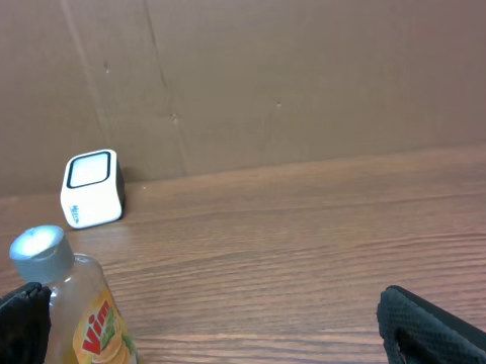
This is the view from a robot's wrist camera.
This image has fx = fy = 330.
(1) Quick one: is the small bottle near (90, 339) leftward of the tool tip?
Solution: Yes.
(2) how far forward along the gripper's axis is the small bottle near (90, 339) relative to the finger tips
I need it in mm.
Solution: 77
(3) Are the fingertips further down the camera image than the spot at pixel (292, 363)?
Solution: No.
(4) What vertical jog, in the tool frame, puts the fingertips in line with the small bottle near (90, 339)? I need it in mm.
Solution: down: 110
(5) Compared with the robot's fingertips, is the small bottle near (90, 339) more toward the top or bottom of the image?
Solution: Bottom.
